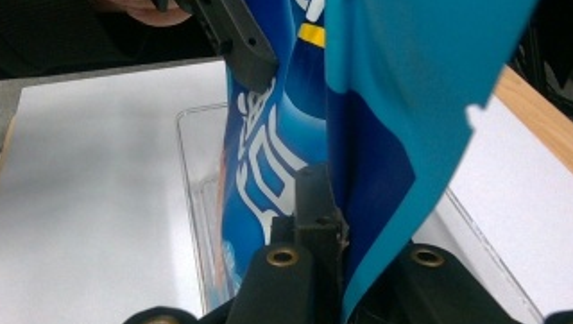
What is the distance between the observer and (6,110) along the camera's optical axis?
142.2 cm

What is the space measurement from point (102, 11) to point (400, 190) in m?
0.244

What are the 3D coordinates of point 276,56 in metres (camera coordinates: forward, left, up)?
(0.146, 0.004, 0.039)

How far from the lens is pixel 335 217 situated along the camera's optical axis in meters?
0.078

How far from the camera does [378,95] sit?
6.2 centimetres

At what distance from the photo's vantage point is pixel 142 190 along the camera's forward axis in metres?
0.339

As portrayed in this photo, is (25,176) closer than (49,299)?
No

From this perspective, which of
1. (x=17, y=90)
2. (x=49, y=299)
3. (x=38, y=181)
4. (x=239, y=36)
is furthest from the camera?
(x=17, y=90)

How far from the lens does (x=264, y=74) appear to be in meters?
0.148

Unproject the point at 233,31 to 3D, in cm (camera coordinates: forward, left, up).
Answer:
(14.8, 2.0, 4.9)

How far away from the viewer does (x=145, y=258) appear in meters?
0.294

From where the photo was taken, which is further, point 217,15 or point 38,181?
point 38,181

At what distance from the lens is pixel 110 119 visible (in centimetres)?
40.4

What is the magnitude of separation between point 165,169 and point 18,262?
132 millimetres

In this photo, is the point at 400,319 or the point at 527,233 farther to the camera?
the point at 527,233

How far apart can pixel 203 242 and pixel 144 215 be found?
5.9 cm

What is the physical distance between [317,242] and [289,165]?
0.059 meters

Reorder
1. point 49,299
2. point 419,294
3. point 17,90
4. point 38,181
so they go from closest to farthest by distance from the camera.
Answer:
point 419,294
point 49,299
point 38,181
point 17,90

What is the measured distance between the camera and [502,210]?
32.1cm

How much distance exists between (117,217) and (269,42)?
9.23 inches

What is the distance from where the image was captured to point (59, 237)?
308 mm

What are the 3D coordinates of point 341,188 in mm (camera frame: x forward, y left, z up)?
(80, -11, -6)

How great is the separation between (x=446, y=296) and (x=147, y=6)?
0.213m
